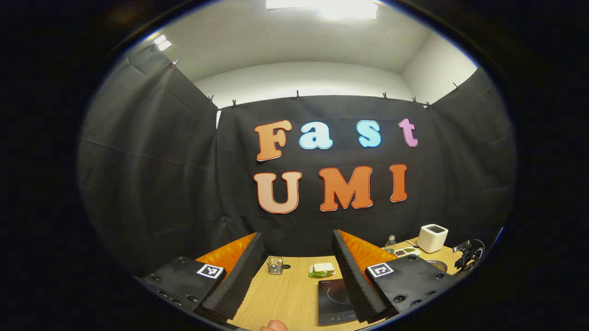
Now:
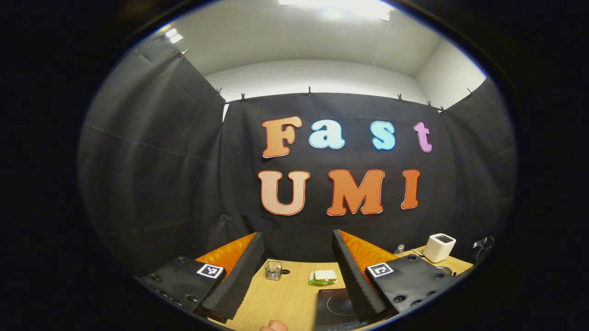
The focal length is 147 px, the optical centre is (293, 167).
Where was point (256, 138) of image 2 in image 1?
[250, 143]
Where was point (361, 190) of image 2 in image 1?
[350, 186]
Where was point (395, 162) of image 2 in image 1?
[382, 158]
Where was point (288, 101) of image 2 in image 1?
[278, 106]
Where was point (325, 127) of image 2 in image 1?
[313, 128]
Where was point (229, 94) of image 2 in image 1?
[221, 100]
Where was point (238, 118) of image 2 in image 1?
[231, 124]
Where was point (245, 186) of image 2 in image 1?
[243, 189]
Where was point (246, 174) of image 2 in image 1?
[243, 177]
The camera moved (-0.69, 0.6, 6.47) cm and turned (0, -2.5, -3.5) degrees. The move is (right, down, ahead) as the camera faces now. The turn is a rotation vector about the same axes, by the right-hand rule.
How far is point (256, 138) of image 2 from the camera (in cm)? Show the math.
In image 1: (250, 143)
Lens distortion: small
With the camera's turn undone = (250, 143) rotated by (0, 2.5, 3.5) degrees = (258, 141)
Shift in y = 141 − 138 = 3 px, too small to triangulate
Depth ≈ 95.0 cm
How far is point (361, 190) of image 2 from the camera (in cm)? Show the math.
In image 1: (350, 186)
Lens distortion: too large to triangulate
Depth ≈ 74.9 cm
